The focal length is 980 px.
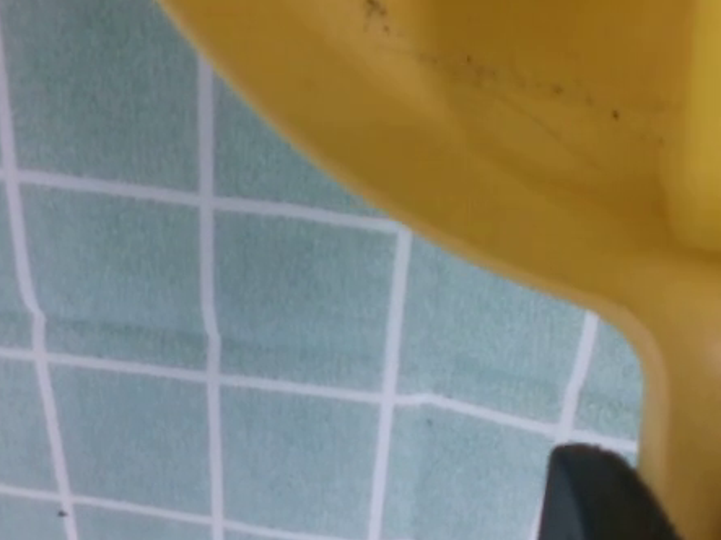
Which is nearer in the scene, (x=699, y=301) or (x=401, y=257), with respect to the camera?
(x=699, y=301)

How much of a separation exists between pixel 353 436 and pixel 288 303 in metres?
0.039

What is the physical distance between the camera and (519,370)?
211mm

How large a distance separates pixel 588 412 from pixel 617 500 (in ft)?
0.395

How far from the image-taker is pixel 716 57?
0.132 metres

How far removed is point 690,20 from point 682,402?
0.053 metres

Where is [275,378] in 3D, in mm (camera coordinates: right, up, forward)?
(-19, -24, 222)

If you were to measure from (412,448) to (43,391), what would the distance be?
3.46 inches

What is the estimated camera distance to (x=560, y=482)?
109 mm

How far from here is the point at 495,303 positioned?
203mm

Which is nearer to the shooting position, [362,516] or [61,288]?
[61,288]

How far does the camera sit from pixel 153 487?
0.805 feet

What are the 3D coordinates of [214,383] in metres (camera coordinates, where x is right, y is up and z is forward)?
(-0.033, -0.026, 0.224)

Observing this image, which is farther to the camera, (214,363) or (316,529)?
(316,529)

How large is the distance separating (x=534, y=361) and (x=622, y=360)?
0.059 ft

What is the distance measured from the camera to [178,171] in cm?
19.7

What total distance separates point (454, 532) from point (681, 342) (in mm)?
139

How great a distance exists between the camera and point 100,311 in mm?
218

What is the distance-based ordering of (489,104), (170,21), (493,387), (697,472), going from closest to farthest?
(697,472), (489,104), (170,21), (493,387)

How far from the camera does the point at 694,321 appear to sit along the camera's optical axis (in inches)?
4.46

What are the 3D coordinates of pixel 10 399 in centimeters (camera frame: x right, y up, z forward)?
(-8.3, -3.1, 23.6)

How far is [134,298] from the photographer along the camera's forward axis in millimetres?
214

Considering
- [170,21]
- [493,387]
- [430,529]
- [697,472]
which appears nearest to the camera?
[697,472]
